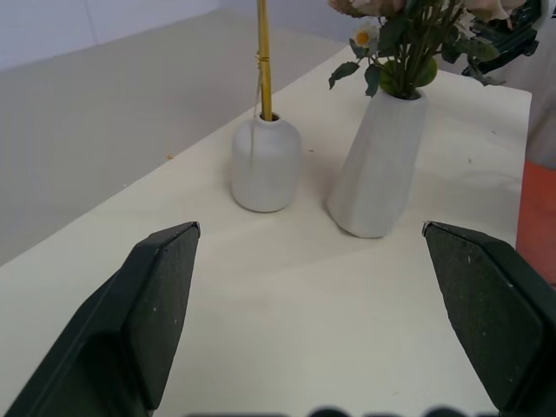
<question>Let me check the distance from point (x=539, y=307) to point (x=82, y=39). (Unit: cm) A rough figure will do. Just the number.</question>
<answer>78</answer>
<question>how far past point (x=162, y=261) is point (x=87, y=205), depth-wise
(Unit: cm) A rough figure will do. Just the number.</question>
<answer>27</answer>
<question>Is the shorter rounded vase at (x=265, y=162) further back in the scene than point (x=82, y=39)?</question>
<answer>no</answer>
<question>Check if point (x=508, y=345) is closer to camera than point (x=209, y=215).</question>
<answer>yes</answer>
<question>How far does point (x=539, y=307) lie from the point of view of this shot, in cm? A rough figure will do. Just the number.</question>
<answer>6</answer>
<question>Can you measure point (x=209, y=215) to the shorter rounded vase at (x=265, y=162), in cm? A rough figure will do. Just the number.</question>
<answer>8</answer>
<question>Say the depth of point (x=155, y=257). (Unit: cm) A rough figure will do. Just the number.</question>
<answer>7</answer>
